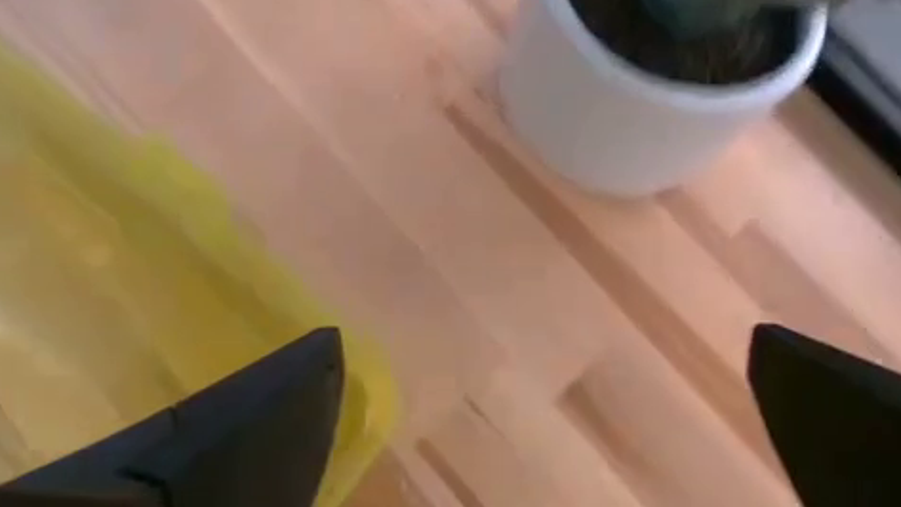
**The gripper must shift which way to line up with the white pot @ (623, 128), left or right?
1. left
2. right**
2.

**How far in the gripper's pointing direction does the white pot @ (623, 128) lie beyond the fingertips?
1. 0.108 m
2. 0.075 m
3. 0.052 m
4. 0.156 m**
1.

